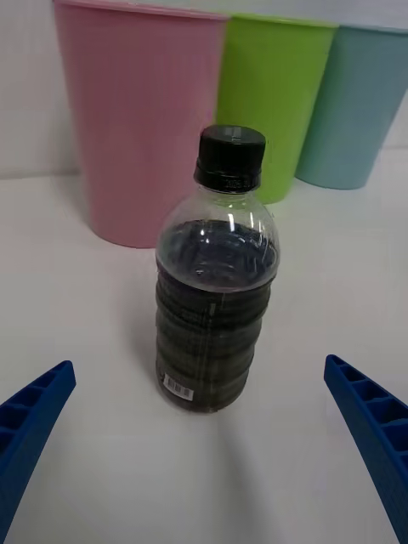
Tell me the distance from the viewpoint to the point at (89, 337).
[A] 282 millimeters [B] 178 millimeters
[A]
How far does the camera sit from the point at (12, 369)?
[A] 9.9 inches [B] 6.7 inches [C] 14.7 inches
[A]
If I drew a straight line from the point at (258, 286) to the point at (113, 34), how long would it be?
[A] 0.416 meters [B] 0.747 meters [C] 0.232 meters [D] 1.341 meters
[C]
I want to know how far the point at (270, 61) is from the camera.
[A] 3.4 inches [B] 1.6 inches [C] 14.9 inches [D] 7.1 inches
[C]
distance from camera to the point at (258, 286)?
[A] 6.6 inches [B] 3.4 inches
[A]
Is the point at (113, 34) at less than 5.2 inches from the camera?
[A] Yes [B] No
[B]
